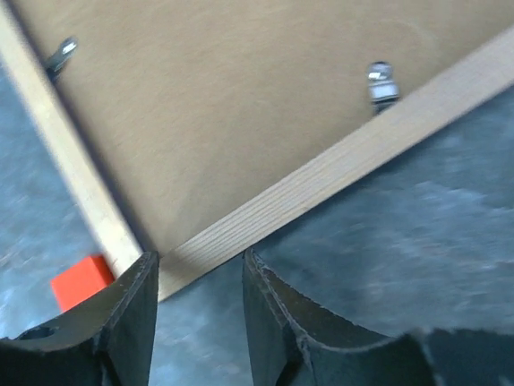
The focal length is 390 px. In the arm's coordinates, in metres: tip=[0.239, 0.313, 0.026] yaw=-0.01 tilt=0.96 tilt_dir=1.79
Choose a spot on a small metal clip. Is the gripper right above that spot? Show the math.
Small metal clip: pixel (383, 89)
Spot straight below the gripper: (208, 257)
Gap right in the image ~ 0.067 m
Gap up in the image ~ 0.065 m
Image right, in the arm's axes = (cos(yaw), sin(yaw)) = (cos(-0.01), sin(-0.01)) = (1.000, -0.010)
Image up, in the arm's axes = (-sin(yaw), cos(yaw)) = (0.010, 1.000)
Move = gap right * image right + gap up * image up = 0.067 * (1.000, -0.010) + 0.065 * (0.010, 1.000) = (0.068, 0.064) m
Target = tip + move = (0.239, 0.313) + (0.068, 0.064) = (0.307, 0.377) m
Distance to move = sqrt(0.068**2 + 0.064**2) = 0.093 m
Lined up (within 0.02 m)? 0.093 >= 0.02, so no
